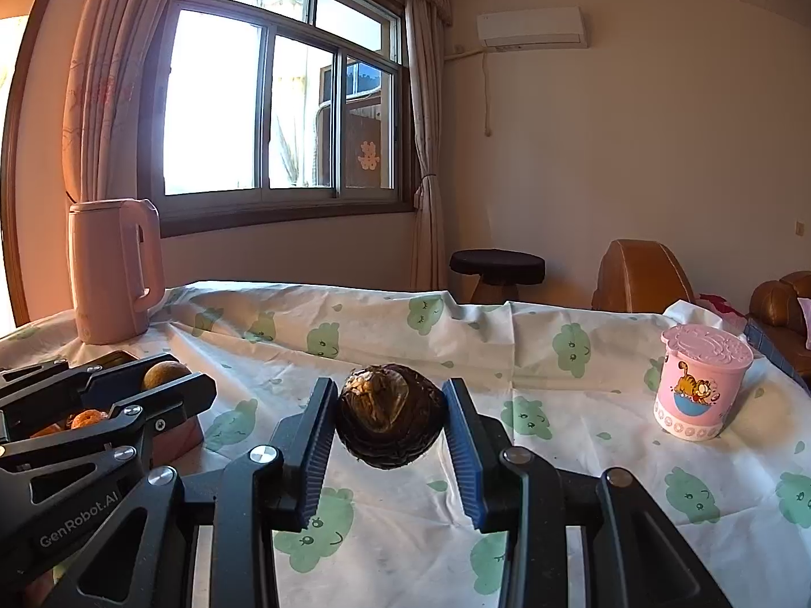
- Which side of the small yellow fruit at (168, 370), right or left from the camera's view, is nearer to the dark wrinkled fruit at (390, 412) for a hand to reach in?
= right
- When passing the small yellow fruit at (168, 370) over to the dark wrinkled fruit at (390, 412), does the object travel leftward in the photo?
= no
